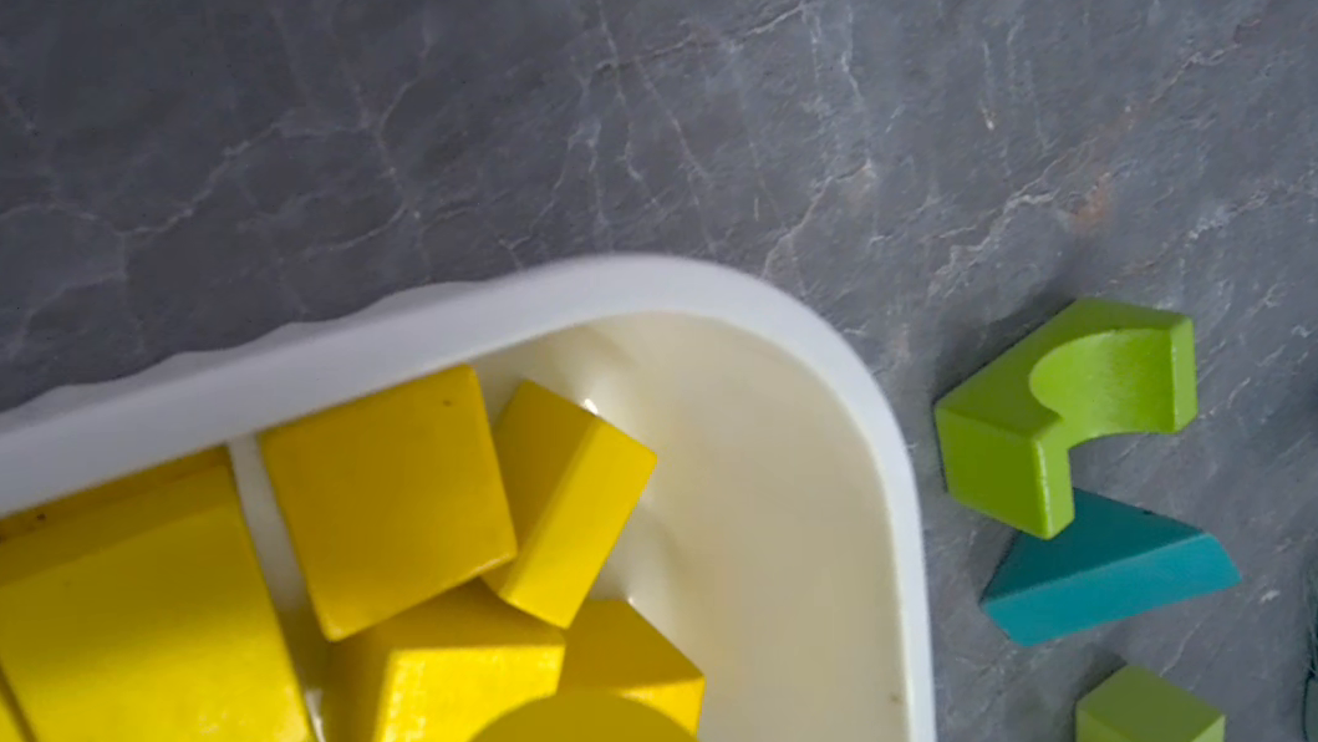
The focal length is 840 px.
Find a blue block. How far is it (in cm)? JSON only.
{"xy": [1123, 560], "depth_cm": 21.6}
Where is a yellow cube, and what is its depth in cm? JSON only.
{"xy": [385, 472], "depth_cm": 11.5}
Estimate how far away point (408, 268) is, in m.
0.144
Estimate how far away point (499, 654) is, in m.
0.128
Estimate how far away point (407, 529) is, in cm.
11.8
